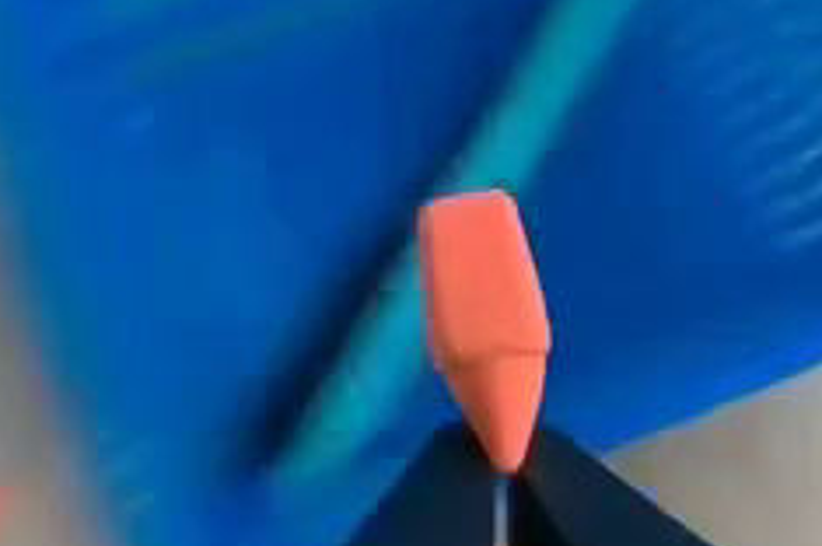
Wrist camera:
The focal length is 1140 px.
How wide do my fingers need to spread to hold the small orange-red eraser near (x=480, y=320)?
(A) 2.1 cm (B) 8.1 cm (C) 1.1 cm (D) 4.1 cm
(C)
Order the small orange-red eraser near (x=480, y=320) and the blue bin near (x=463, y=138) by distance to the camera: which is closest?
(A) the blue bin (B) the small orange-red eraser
(B)
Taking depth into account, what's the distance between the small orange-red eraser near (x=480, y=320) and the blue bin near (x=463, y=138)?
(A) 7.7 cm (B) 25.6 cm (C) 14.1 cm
(C)
